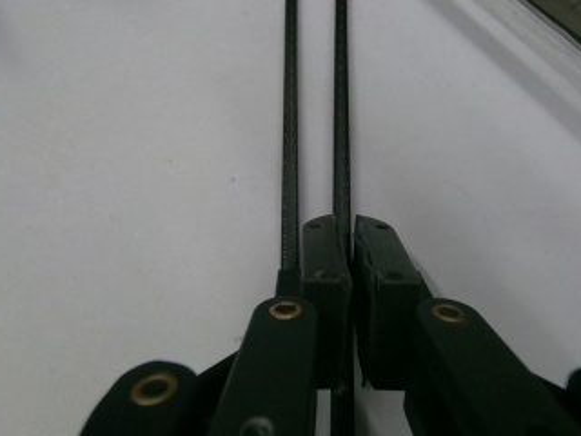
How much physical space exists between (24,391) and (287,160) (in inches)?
3.77

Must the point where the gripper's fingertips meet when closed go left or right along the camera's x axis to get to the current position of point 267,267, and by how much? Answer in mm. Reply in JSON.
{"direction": "left", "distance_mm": 19}

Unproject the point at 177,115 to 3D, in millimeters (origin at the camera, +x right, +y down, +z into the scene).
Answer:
(-39, -35, 137)

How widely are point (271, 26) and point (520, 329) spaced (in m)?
0.133

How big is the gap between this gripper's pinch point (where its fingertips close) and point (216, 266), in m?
0.035

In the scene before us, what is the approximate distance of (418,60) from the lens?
140mm

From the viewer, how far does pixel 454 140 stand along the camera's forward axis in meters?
0.126

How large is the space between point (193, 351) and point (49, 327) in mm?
41

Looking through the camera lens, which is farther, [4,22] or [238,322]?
[4,22]

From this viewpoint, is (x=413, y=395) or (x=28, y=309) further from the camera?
(x=28, y=309)

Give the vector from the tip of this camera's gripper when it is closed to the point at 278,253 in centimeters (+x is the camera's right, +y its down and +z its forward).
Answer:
(-1.6, 0.4, 0.1)

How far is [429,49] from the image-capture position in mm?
142

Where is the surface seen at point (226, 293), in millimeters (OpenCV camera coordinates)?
(-18, 21, 111)

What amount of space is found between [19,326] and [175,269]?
0.045 meters

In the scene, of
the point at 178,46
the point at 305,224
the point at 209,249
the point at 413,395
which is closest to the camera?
the point at 413,395

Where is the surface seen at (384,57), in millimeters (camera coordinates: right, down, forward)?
(34, -58, 142)

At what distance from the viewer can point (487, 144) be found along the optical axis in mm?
125

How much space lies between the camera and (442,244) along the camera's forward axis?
113mm

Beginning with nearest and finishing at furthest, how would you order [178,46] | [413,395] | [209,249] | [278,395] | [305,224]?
1. [278,395]
2. [413,395]
3. [305,224]
4. [209,249]
5. [178,46]

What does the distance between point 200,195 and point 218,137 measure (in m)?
0.022

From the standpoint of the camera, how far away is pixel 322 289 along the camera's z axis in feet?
0.238

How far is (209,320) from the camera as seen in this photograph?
0.109 meters

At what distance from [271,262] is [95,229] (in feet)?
0.181

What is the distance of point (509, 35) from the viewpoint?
14.3cm

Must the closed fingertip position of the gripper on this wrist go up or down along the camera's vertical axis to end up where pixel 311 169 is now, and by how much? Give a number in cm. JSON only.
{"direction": "up", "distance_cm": 2.2}

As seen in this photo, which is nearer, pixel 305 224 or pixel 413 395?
pixel 413 395

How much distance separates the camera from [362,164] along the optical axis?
0.125 metres
